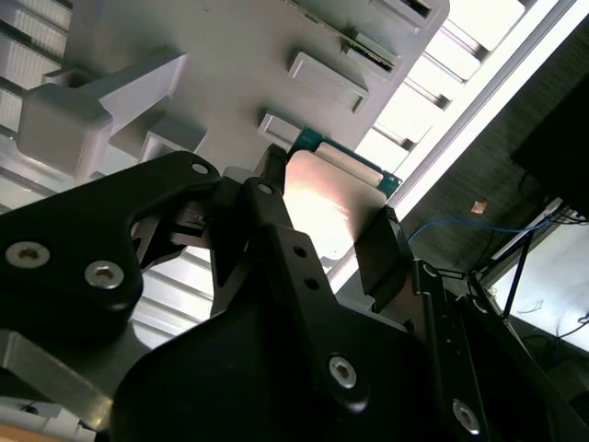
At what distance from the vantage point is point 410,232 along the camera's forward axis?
53.07 inches

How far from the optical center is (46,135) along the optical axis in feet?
0.458

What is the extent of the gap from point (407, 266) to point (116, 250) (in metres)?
0.092

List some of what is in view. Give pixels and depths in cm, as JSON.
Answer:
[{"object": "grey fixture plate", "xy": [212, 64], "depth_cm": 25.5}, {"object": "cpu", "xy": [329, 199], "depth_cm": 14.6}]

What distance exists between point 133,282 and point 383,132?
0.255 meters

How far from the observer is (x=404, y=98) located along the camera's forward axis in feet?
0.889

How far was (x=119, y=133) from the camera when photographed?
0.284 metres

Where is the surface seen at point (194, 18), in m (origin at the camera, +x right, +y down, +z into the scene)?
(-0.066, -0.133, 0.240)

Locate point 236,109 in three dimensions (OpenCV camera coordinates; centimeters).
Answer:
(-4.2, -8.2, 27.1)

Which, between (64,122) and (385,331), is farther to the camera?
(64,122)

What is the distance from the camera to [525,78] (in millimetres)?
262

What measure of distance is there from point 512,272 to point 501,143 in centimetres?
43.6

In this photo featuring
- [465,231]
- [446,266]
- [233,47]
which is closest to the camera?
[233,47]

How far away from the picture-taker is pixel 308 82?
252 mm

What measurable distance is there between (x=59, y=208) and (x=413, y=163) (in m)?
0.273

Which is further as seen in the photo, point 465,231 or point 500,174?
point 465,231

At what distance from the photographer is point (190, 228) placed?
106mm

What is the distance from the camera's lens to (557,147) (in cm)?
102.9
